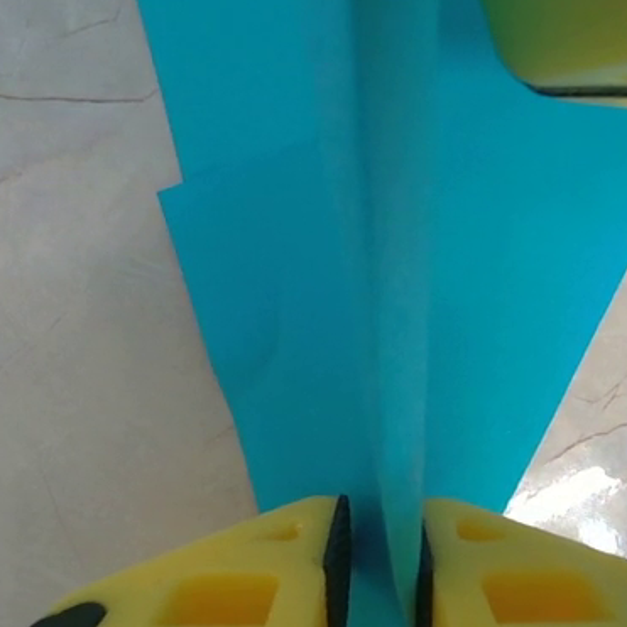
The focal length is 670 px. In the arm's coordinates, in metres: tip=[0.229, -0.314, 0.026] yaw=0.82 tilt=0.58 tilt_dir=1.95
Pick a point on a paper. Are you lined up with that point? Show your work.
Paper: at (281, 178)
Spot straight below the gripper: (366, 519)
Gap right in the picture ≈ -0.012 m
Gap up in the picture ≈ 0.051 m
Picture right, in the arm's axes = (cos(yaw), sin(yaw)) = (cos(0.82), sin(0.82)) = (0.682, 0.731)
Picture up, in the arm's axes = (-sin(yaw), cos(yaw)) = (-0.731, 0.682)
Move = gap right × picture right + gap up × picture up = -0.012 × (0.682, 0.731) + 0.051 × (-0.731, 0.682) = (-0.045, 0.026) m
New position = tip + move = (0.229, -0.314) + (-0.045, 0.026) = (0.184, -0.288) m
Distance to move = √((-0.045)² + 0.026²) = 0.052 m
Lined up (within 0.02 m)? 0.052 ≥ 0.02, so no
